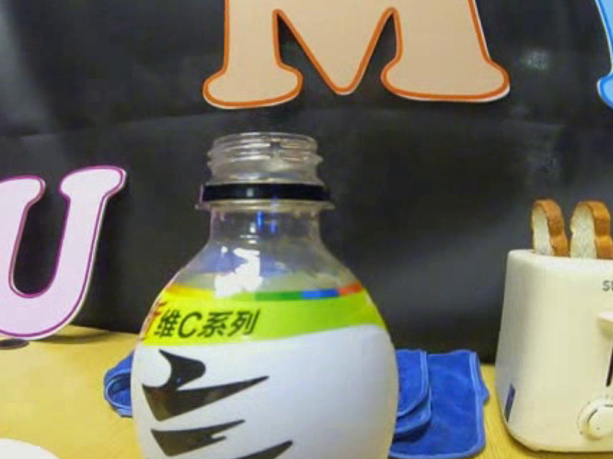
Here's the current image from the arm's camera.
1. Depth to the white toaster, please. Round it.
28 centimetres, roughly.
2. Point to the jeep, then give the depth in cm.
I can't tell, because I don't see any jeep.
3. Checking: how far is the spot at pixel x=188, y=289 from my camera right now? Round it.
Around 9 centimetres.
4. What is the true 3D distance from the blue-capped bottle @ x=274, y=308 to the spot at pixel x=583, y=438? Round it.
This photo doesn't show any blue-capped bottle.
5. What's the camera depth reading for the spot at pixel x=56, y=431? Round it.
That's 31 centimetres.
